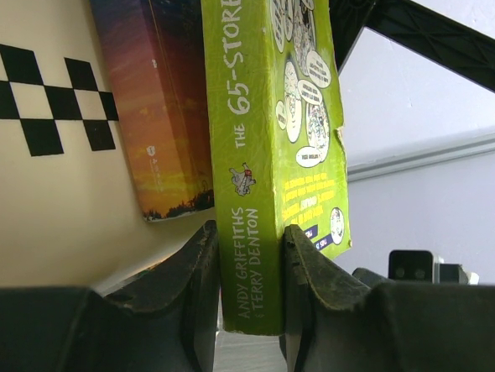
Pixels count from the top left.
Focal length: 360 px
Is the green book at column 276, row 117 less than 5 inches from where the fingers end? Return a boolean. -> True
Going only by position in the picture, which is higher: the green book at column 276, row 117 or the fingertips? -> The green book at column 276, row 117
